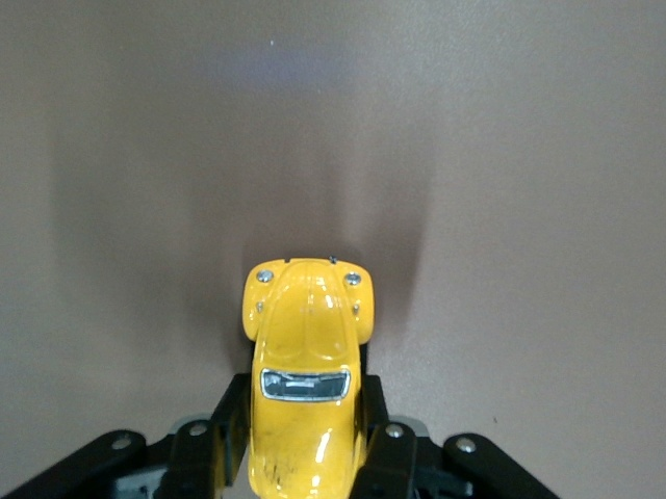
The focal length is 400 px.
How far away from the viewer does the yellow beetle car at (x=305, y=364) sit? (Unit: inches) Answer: roughly 5 inches
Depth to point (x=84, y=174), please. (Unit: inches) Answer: roughly 6 inches
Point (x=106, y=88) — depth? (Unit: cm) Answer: roughly 14 centimetres
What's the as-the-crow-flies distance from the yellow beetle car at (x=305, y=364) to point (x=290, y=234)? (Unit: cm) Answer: roughly 5 centimetres
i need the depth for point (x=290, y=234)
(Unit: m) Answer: roughly 0.15 metres
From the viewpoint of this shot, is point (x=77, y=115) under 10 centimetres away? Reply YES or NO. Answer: NO
